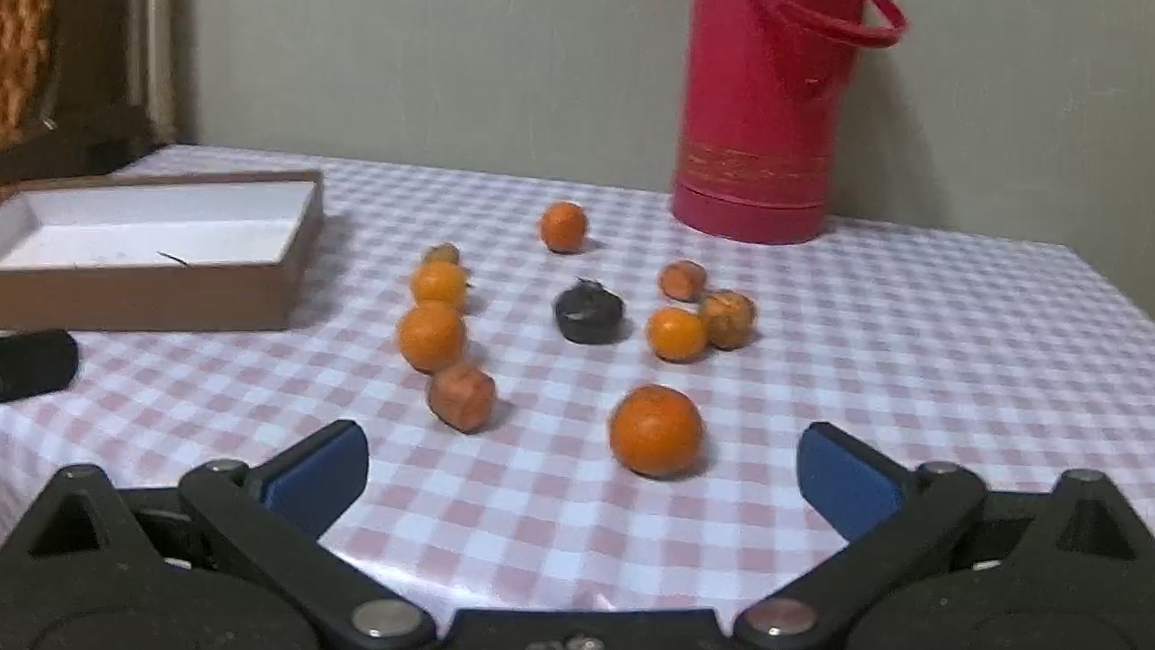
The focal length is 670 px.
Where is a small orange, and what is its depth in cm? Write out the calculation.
Position in the image: (655, 430)
Edges: (609, 430), (702, 430)
Size in pixels = 702 - 609 = 93 px
Real size ≈ 4.0 cm
Distance from the camera = focal length * real size / size in pixels = 670 * 4.0 / 93 = 28.8 cm
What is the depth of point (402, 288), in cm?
44.2
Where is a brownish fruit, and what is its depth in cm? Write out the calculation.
Position in the image: (460, 394)
Edges: (431, 380), (492, 410)
Size in pixels = sqrt((492 - 431)^2 + (410 - 380)^2) = 68 px
Real size ≈ 3.2 cm
Distance from the camera = focal length * real size / size in pixels = 670 * 3.2 / 68 = 31.5 cm
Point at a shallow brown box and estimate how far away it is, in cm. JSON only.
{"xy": [132, 276], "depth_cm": 33.2}
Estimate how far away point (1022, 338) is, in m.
0.42
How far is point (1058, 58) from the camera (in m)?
0.59
